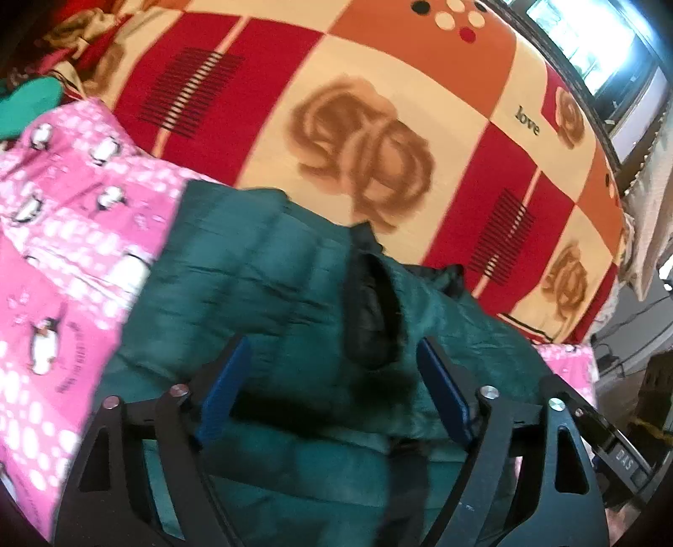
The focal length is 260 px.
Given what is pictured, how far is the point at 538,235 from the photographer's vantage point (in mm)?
346

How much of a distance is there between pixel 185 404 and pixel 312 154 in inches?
11.42

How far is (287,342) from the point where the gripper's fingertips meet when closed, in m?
0.038

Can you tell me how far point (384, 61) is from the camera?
246 mm

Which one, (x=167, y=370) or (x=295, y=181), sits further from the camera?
(x=295, y=181)

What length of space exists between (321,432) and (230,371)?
0.098 metres

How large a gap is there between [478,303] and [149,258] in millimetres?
438

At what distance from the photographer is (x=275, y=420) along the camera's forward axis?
138 millimetres

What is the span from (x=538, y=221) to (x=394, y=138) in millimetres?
292

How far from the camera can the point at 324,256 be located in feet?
0.713

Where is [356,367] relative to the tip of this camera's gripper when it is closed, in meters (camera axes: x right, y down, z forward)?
(0.016, 0.026, 0.035)

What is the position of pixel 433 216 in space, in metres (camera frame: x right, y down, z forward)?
(0.134, -0.079, 0.323)

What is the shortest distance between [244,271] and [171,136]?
0.253m

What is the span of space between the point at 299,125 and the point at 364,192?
0.115 m

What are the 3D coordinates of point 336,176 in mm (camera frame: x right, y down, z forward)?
(4, -119, 298)

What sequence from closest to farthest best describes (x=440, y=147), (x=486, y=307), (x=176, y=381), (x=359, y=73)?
(x=176, y=381) < (x=359, y=73) < (x=440, y=147) < (x=486, y=307)

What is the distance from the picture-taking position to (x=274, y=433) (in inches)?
5.31

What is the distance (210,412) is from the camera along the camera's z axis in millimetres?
67

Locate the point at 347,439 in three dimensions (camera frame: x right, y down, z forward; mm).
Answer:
(10, 114, 155)

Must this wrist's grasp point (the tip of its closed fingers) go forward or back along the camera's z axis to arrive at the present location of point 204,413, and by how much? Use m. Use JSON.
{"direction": "back", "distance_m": 0.067}

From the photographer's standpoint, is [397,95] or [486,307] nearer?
[397,95]

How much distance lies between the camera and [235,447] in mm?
118

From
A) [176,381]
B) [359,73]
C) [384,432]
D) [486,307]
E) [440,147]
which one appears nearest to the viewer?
[176,381]

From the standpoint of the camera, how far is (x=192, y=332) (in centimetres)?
13.2

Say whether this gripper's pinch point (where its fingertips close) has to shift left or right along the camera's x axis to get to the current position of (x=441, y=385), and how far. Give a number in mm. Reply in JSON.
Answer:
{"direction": "right", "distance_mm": 40}

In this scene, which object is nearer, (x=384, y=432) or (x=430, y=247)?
(x=384, y=432)

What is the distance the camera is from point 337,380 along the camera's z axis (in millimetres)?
155
